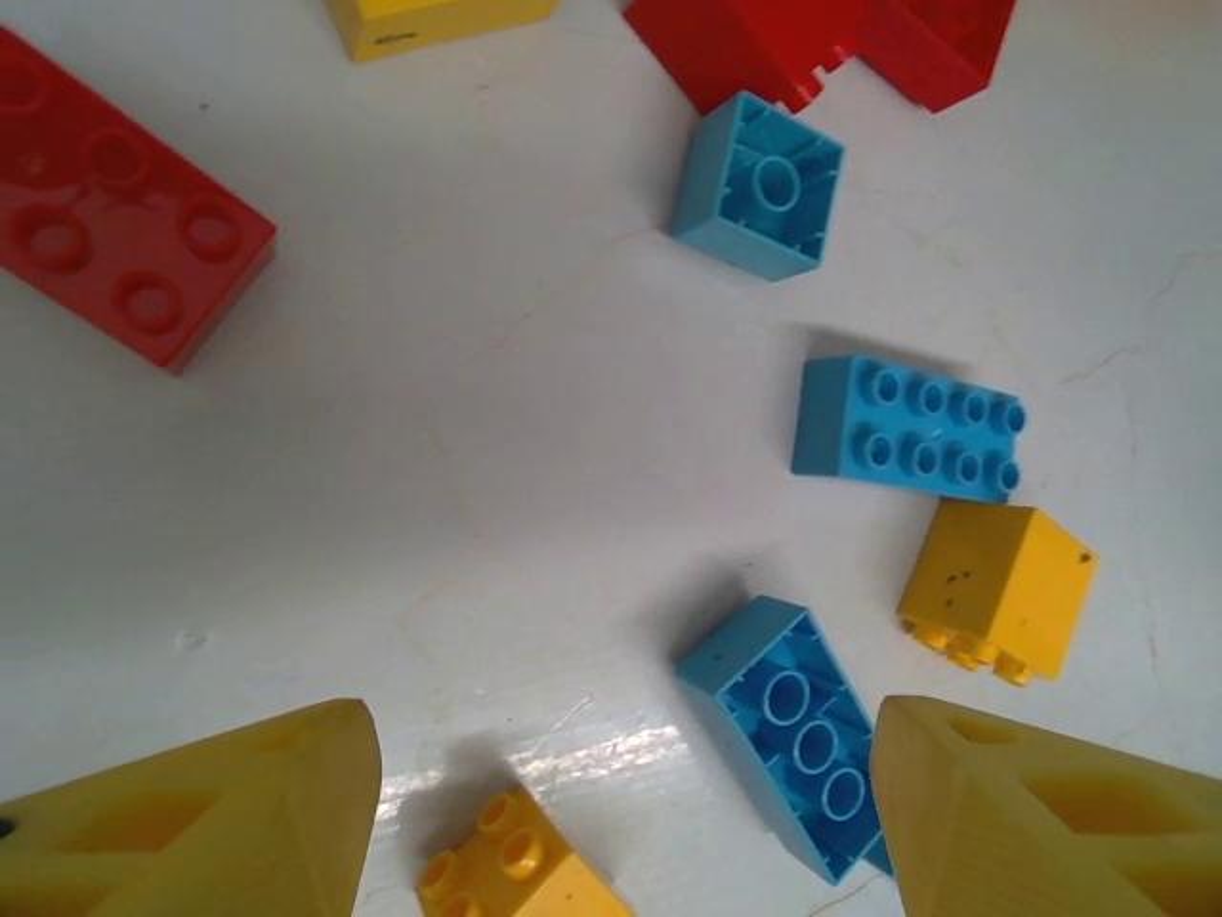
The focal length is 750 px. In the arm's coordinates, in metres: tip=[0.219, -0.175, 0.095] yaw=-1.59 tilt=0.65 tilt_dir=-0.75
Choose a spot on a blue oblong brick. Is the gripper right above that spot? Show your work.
Blue oblong brick: pixel (793, 726)
Going straight down, the gripper lands at: (458, 623)
Offset right in the image ≈ 0.076 m
Offset up in the image ≈ -0.029 m
Image right, in the arm's axes = (cos(yaw), sin(yaw)) = (cos(-1.59), sin(-1.59)) = (-0.019, -1.000)
Image up, in the arm's axes = (-sin(yaw), cos(yaw)) = (1.000, -0.019)
Move = offset right × image right + offset up × image up = 0.076 × (-0.019, -1.000) + (-0.029) × (1.000, -0.019) = (-0.030, -0.075) m
New position = tip + move = (0.219, -0.175) + (-0.030, -0.075) = (0.189, -0.250) m
Distance to move = √((-0.030)² + (-0.075)²) = 0.081 m
Lined up (within 0.02 m)? 0.081 ≥ 0.02, so no
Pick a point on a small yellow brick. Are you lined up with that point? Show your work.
Small yellow brick: pixel (506, 860)
Going straight down, the gripper lands at: (458, 623)
Offset right in the image ≈ 0.003 m
Offset up in the image ≈ -0.043 m
Image right, in the arm's axes = (cos(yaw), sin(yaw)) = (cos(-1.59), sin(-1.59)) = (-0.019, -1.000)
Image up, in the arm's axes = (-sin(yaw), cos(yaw)) = (1.000, -0.019)
Move = offset right × image right + offset up × image up = 0.003 × (-0.019, -1.000) + (-0.043) × (1.000, -0.019) = (-0.043, -0.002) m
New position = tip + move = (0.219, -0.175) + (-0.043, -0.002) = (0.176, -0.177) m
Distance to move = √((-0.043)² + (-0.002)²) = 0.043 m
Lined up (within 0.02 m)? 0.043 ≥ 0.02, so no
